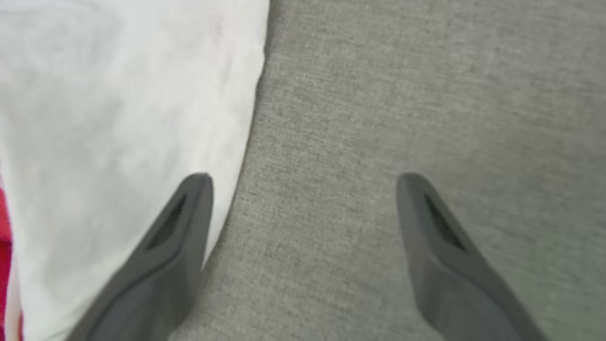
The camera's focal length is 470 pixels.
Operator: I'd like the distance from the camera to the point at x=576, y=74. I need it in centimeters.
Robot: That's 13 cm.
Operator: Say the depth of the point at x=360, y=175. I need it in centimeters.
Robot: I'd estimate 14 cm.
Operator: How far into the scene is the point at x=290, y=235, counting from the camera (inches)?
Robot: Maybe 6 in.
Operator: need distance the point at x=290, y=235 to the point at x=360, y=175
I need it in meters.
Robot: That's roughly 0.03 m.
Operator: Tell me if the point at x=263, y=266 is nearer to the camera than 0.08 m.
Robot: nope
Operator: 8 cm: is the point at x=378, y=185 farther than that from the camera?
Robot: yep
